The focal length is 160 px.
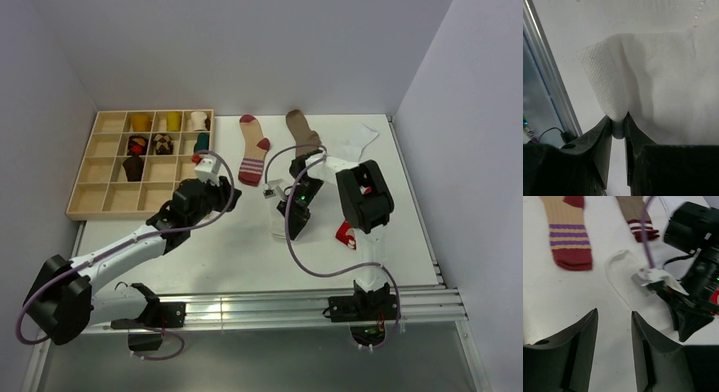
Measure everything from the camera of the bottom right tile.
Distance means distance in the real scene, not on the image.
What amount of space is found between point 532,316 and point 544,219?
209mm

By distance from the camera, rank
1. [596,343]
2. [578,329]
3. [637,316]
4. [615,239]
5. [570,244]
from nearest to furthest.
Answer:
[578,329] → [637,316] → [596,343] → [570,244] → [615,239]

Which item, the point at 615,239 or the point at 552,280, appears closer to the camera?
the point at 552,280

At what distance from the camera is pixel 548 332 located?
0.886ft

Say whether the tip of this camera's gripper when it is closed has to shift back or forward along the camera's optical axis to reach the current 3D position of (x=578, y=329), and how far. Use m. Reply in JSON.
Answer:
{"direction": "back", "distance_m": 0.053}

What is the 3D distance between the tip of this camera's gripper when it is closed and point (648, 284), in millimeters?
88

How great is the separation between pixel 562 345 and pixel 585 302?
0.246 metres

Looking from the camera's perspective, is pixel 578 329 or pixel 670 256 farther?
pixel 670 256

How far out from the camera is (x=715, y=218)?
224 mm

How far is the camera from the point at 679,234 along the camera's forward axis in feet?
0.832

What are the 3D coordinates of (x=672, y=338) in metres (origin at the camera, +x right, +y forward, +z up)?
(0.112, 0.349, -0.097)

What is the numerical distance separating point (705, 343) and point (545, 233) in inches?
17.02

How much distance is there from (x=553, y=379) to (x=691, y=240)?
0.850ft

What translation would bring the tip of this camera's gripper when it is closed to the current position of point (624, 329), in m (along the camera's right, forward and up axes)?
(0.014, 0.169, -0.053)

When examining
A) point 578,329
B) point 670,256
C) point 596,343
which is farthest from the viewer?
point 670,256

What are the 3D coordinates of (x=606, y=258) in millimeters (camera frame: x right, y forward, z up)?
(-33, 359, 81)

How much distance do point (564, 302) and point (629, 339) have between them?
0.144m

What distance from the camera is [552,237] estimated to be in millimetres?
320

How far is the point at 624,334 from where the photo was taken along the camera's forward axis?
31.5 cm

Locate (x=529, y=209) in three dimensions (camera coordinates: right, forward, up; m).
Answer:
(-0.192, 0.333, 0.178)

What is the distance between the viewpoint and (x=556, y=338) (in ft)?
0.266

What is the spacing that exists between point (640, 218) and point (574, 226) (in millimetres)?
184

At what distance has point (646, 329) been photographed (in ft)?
0.320

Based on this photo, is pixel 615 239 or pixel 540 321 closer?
pixel 540 321

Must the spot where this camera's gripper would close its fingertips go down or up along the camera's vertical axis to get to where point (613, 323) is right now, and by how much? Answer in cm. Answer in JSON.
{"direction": "down", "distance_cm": 4.0}

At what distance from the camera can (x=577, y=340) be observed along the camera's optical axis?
0.267 feet

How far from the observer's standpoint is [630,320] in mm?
329
